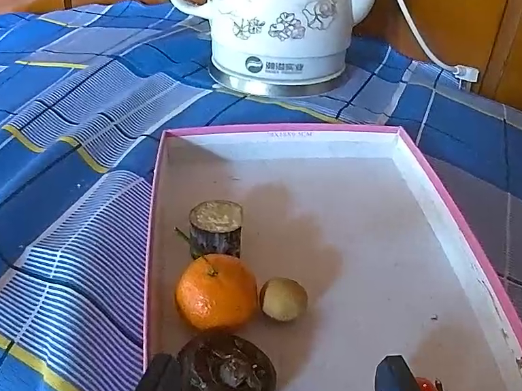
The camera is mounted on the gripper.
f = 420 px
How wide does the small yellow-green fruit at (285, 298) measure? Around 2.4cm.
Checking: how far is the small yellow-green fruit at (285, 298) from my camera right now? Around 20.6cm.
